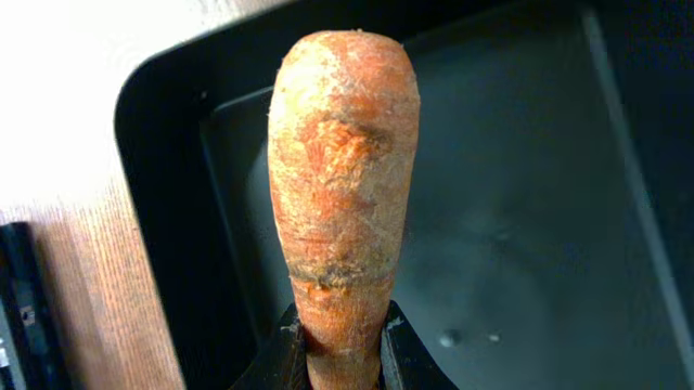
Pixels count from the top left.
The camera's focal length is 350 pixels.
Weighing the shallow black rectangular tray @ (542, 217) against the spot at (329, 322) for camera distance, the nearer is the spot at (329, 322).
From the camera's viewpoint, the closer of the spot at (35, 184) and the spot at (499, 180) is the spot at (499, 180).
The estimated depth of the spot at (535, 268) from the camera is 139 mm.
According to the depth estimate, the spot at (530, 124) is 138 mm from the camera.
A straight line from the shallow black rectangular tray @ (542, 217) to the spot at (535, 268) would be 21 mm long.
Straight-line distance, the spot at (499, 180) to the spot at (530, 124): 25 mm.
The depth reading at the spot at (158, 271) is 128 mm.
